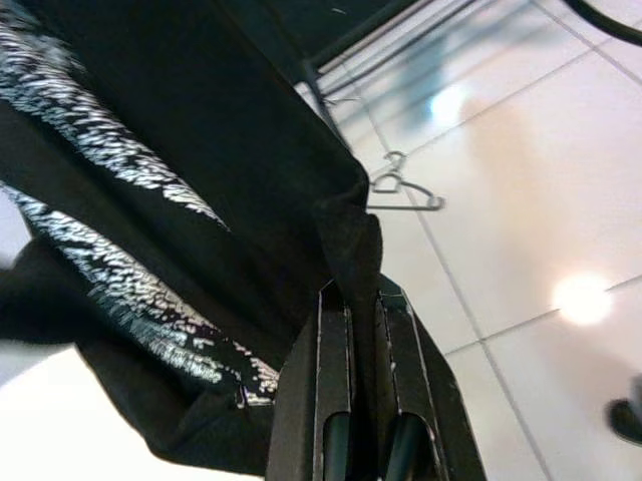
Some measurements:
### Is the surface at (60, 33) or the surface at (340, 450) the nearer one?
surface at (340, 450)

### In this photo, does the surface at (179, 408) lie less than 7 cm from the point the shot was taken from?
No.

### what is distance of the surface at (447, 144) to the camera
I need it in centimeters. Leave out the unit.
99.0

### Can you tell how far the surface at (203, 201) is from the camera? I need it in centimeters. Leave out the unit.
13.2

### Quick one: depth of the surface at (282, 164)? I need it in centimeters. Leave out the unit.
11.9

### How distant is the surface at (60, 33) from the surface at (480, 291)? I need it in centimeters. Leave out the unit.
80.7

